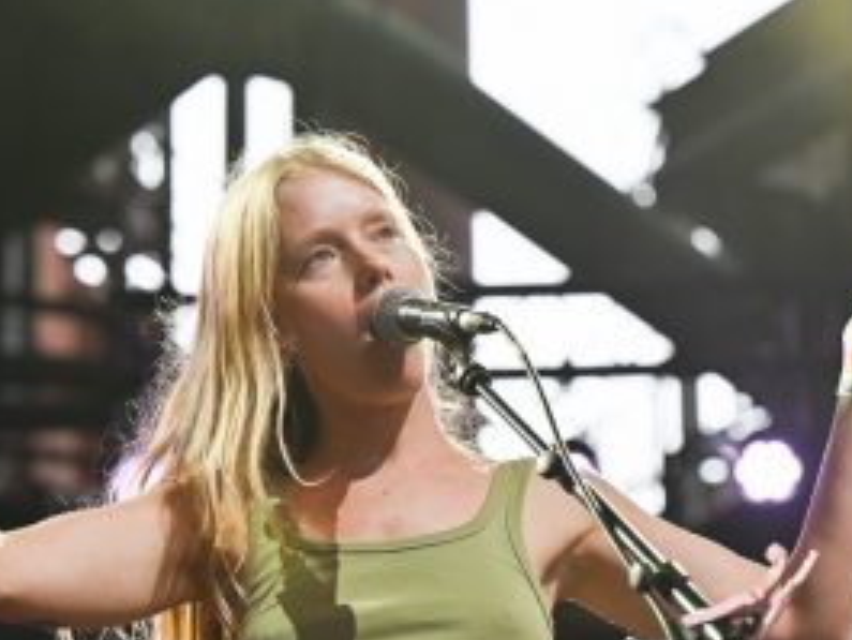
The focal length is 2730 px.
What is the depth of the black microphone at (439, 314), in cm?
262.5
